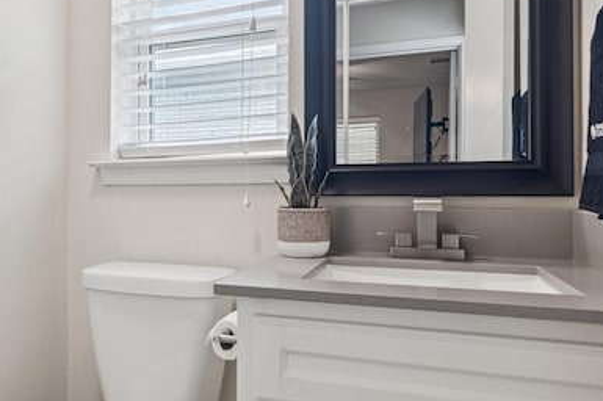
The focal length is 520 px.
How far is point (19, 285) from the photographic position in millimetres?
1444

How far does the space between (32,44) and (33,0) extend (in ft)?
0.45

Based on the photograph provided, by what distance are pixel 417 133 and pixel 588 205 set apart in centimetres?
47

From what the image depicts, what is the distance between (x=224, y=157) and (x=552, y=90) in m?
0.85

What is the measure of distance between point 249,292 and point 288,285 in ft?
0.24

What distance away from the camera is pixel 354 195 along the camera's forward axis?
1.46 meters

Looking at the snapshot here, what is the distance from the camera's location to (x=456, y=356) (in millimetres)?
886

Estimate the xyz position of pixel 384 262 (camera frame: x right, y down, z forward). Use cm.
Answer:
(19, 15, 129)

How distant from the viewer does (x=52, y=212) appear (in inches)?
62.3

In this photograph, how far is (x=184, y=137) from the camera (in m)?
1.62

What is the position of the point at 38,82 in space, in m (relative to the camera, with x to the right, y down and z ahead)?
(-0.83, -0.37, 1.51)

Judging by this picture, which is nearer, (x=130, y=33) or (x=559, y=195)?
(x=559, y=195)

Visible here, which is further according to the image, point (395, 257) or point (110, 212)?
point (110, 212)

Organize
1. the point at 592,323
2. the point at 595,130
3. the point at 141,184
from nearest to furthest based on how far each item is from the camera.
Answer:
1. the point at 592,323
2. the point at 595,130
3. the point at 141,184

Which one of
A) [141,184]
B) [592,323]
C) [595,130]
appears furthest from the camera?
[141,184]

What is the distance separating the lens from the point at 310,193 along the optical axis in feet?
4.50

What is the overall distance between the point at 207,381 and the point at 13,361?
586 mm

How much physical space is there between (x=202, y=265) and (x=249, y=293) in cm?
64

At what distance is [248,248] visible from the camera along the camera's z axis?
4.99ft

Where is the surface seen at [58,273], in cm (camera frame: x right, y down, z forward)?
(-81, 24, 162)

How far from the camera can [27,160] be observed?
1.47 meters

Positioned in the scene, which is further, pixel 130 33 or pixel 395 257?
pixel 130 33

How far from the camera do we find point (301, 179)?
4.45 feet
